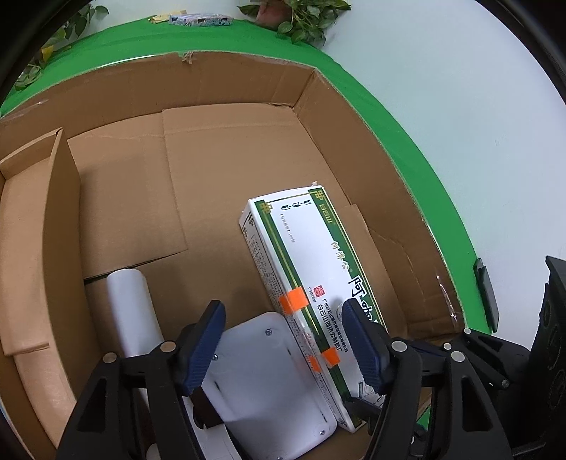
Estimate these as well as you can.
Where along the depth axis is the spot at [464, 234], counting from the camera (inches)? 14.9 in
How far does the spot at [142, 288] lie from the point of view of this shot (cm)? 10.7 cm
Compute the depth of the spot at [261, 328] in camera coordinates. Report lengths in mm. 129 mm
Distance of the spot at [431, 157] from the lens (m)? 0.445 m
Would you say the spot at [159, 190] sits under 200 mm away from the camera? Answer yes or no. yes
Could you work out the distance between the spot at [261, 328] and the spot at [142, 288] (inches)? 3.0 in
